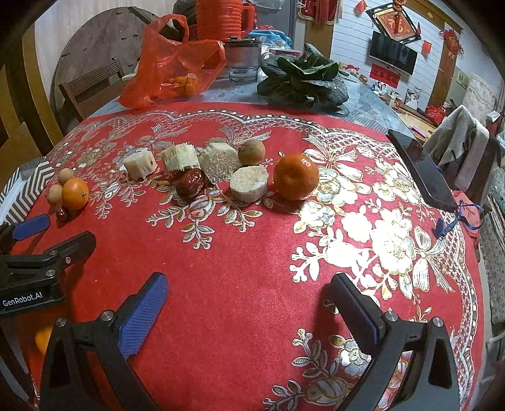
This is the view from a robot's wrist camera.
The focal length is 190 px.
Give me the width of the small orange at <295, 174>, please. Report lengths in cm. 3.5 centimeters.
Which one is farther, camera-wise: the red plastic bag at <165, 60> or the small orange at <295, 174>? The red plastic bag.
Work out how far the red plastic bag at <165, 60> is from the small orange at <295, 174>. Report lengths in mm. 287 millimeters.
